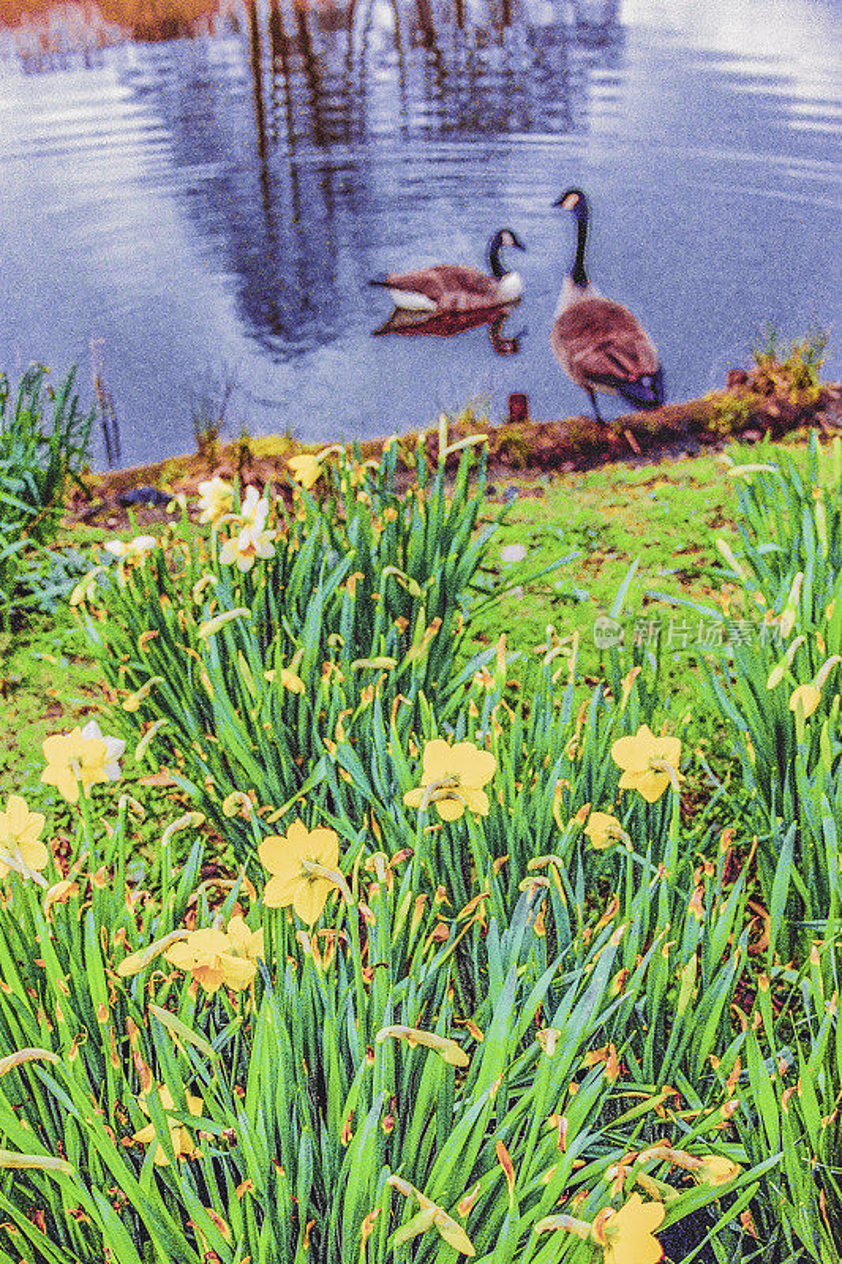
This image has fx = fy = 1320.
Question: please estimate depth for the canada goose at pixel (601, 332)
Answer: Around 415.6 centimetres.

